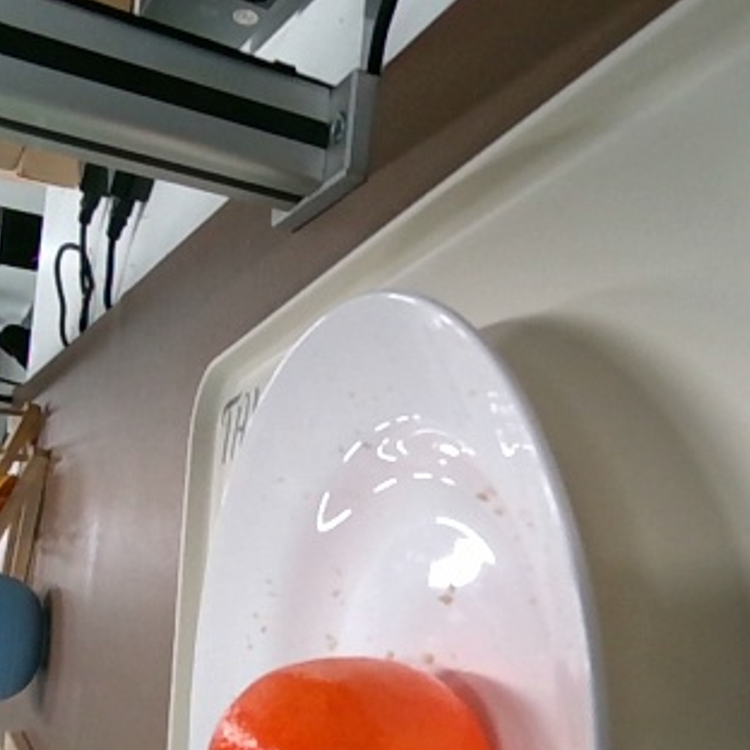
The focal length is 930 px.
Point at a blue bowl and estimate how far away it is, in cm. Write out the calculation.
Location: (10, 616)
Edges: (10, 578), (10, 695)
Span in the image = 695 − 578 = 117 px
True span ≈ 11.6 cm
Depth = focal length × true span / span in the image = 930 × 11.6 / 117 = 92.2 cm
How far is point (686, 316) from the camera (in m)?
0.185
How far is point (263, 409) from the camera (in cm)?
29.1
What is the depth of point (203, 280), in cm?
52.2
